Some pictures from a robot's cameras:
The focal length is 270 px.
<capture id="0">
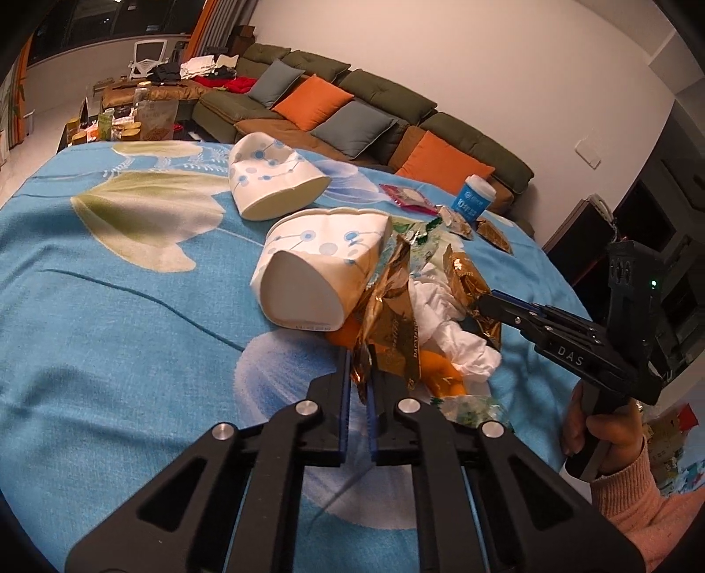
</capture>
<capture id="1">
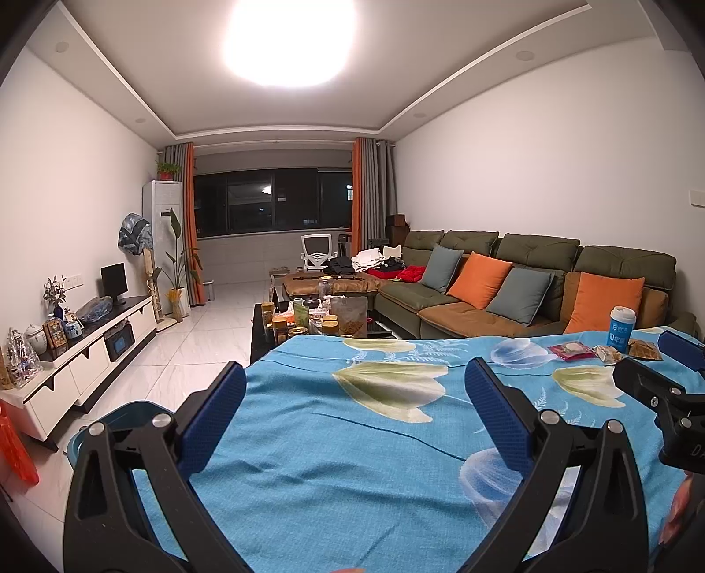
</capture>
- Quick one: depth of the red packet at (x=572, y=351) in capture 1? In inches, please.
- 12.5 in
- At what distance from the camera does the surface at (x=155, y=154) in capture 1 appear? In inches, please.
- 105.1 in
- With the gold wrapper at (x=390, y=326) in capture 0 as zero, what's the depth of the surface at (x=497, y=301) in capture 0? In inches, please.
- 2.8 in
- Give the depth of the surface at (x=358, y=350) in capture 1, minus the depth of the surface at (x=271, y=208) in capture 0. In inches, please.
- 7.3 in
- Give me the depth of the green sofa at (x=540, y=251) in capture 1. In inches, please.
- 56.0 in
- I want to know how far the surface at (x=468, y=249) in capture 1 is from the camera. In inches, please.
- 81.7 in
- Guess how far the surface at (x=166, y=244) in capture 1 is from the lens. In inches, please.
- 104.3 in
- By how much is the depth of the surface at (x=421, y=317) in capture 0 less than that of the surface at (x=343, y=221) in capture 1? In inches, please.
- 184.3 in
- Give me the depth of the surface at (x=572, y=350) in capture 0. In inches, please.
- 5.2 in
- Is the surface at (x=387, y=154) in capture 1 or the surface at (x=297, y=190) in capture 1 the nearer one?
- The surface at (x=387, y=154) in capture 1
